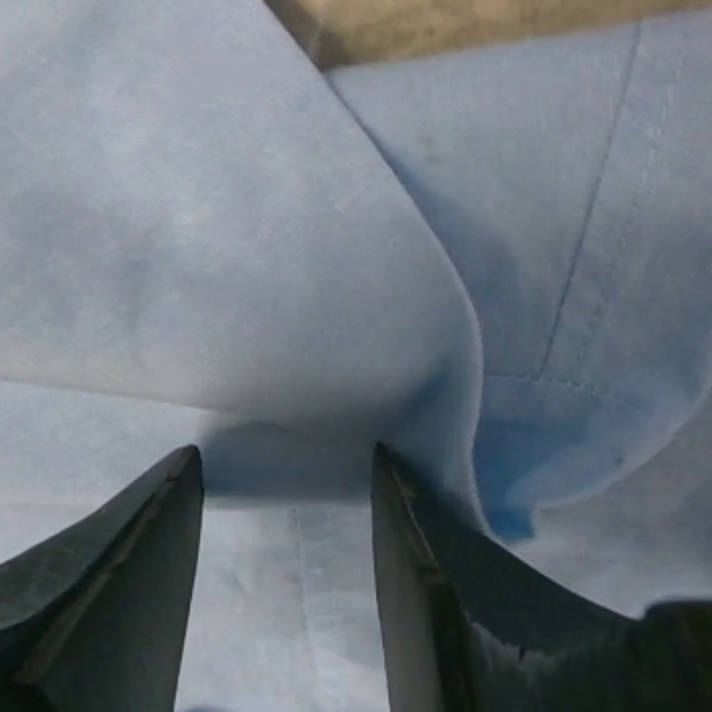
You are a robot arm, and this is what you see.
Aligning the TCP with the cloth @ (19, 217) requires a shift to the left.
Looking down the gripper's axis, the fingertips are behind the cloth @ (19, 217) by 2.6 centimeters.
